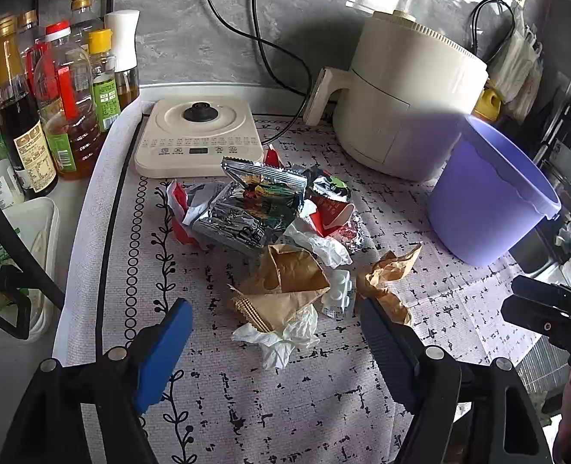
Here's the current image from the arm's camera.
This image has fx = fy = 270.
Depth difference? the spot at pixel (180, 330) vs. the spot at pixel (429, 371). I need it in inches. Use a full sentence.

The distance from the camera to the spot at pixel (180, 330) exceeds that to the spot at pixel (429, 371) by 1.2 inches.

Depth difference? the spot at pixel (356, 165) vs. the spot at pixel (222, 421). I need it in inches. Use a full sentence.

The distance from the camera to the spot at pixel (356, 165) exceeds that to the spot at pixel (222, 421) by 10.4 inches.

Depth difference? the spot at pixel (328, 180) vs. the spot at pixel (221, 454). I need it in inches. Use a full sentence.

The distance from the camera to the spot at pixel (328, 180) exceeds that to the spot at pixel (221, 454) by 5.6 inches.

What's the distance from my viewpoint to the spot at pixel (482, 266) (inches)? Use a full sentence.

The spot at pixel (482, 266) has a depth from the camera of 13.2 inches.

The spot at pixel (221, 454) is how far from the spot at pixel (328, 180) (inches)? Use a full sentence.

The segment joining the spot at pixel (328, 180) and the spot at pixel (221, 454) has a length of 11.0 inches.

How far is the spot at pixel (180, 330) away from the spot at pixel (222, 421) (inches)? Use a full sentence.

distance from the spot at pixel (180, 330) to the spot at pixel (222, 421) is roughly 4.8 inches

